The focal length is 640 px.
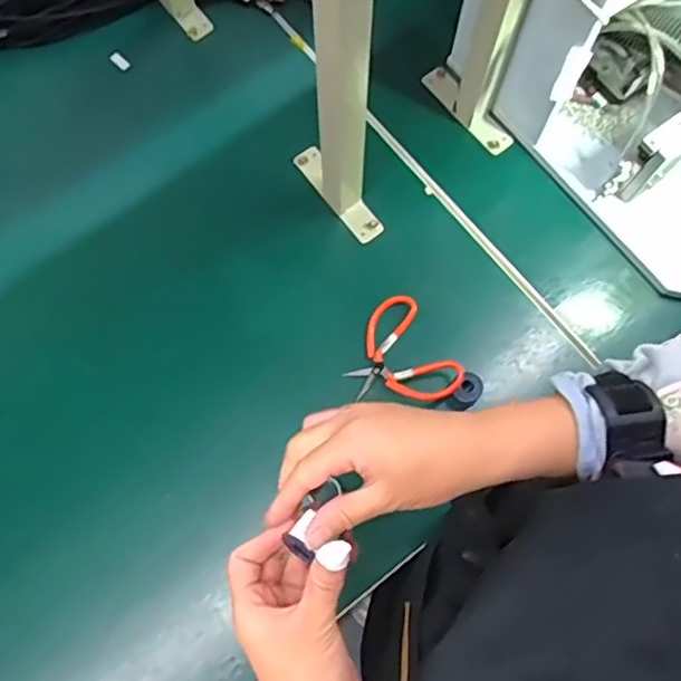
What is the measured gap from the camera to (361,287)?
680mm

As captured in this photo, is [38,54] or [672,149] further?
[38,54]

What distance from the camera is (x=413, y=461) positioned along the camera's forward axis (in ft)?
1.152

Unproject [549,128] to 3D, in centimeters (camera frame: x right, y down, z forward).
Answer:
(22.7, -23.0, 69.0)

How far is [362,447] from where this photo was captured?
34.9cm

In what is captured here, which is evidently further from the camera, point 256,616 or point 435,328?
point 435,328

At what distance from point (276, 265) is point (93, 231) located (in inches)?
7.97

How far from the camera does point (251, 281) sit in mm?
703

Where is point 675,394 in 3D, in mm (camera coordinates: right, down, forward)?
(186, 30, 352)

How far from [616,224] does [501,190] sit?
4.90 inches

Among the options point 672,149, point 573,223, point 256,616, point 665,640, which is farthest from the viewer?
point 573,223

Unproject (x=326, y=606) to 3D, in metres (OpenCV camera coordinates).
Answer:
(-0.008, 0.147, 0.352)

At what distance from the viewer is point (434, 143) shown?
0.701 m

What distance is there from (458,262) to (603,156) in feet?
0.664

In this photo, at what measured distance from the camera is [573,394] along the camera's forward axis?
364 millimetres

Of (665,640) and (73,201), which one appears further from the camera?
(73,201)

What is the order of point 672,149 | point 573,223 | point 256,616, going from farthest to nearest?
point 573,223 > point 672,149 > point 256,616

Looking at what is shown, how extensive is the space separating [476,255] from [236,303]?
266mm

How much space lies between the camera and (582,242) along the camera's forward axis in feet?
2.228

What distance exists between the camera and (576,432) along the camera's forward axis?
355 millimetres

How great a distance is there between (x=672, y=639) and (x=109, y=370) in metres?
0.590

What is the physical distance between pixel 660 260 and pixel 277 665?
21.50 inches

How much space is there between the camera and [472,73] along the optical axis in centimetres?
65.2
